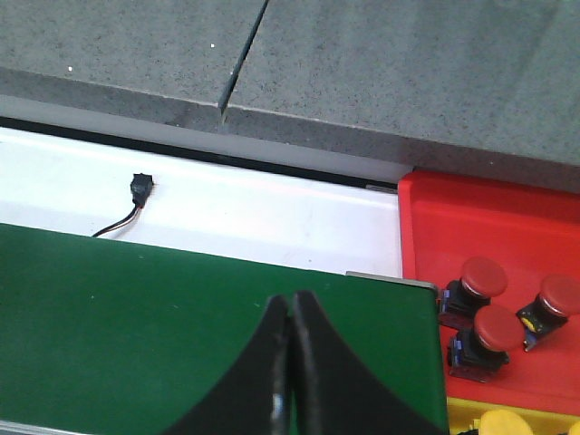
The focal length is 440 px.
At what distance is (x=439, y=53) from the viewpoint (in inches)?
21.86

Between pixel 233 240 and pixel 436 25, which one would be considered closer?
pixel 233 240

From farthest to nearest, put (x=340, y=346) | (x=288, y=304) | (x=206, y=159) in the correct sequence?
(x=206, y=159), (x=288, y=304), (x=340, y=346)

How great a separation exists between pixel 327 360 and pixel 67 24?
1.878 ft

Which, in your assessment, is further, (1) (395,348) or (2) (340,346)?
(1) (395,348)

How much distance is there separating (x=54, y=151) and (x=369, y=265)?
0.382 m

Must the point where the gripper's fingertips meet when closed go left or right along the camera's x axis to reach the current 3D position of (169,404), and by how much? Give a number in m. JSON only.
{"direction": "left", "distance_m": 0.082}

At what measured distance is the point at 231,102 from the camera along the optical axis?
0.457 meters

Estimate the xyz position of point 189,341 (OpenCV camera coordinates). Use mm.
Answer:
(-74, 95, 318)

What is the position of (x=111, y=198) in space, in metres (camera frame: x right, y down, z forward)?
(-0.196, -0.010, 0.481)

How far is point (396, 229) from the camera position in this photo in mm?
488

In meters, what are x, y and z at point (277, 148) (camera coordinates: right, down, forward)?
(-0.018, -0.068, 0.503)

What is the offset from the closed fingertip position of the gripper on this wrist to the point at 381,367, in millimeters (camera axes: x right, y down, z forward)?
(62, 82, 200)

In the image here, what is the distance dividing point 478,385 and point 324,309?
0.137m

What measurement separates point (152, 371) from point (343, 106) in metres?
0.311

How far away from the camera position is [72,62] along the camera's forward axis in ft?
1.563

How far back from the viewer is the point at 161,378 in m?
0.301

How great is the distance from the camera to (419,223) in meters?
0.494

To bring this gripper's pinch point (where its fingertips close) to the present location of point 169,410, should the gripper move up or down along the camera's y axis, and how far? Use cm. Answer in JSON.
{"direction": "down", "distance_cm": 9.9}

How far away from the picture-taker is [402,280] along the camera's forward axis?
362mm

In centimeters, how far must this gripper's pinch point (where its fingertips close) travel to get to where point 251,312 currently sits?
22.6

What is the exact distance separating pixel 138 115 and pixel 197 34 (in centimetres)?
13.0

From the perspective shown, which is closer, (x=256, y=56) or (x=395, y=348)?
(x=395, y=348)

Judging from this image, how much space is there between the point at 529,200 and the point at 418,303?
22.6 centimetres

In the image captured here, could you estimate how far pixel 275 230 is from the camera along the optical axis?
18.65 inches

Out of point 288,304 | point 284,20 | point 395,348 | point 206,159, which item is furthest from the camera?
point 284,20

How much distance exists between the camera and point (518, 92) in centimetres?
51.1
